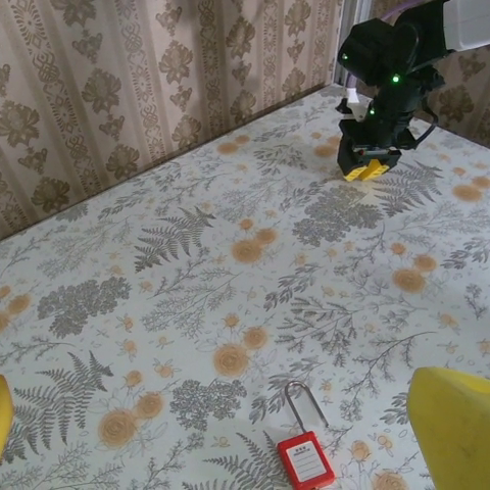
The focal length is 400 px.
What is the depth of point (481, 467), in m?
0.071
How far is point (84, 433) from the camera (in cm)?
43.1
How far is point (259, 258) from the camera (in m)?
0.575
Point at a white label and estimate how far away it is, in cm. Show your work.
Position in the image: (303, 456)
Edges: (293, 467), (319, 456)
Span in the image = sqrt((319 - 293)^2 + (467 - 456)^2) = 28 px
True span: about 2.7 cm
Depth = focal length * true span / span in the image = 400 * 2.7 / 28 = 38.6 cm
